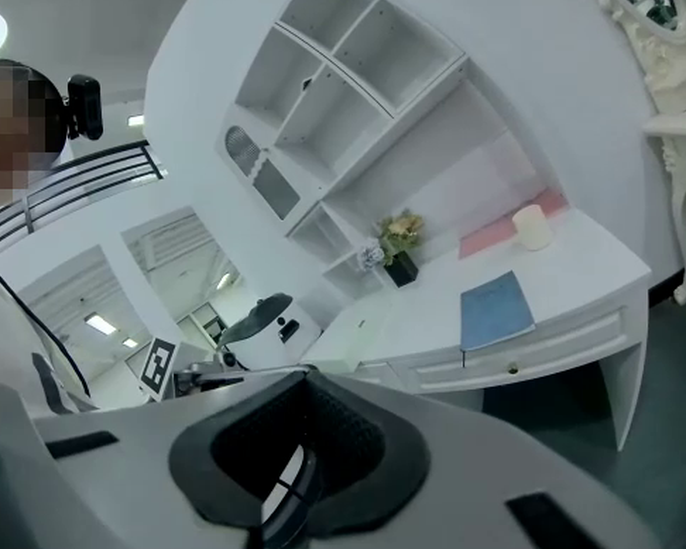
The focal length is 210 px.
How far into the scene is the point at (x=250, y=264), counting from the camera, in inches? 71.0
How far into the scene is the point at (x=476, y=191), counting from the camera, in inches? 30.4
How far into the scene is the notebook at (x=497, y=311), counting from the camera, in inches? 16.6
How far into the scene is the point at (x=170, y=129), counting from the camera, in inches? 57.8
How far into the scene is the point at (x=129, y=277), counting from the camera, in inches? 51.0
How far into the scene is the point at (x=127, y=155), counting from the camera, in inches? 67.1
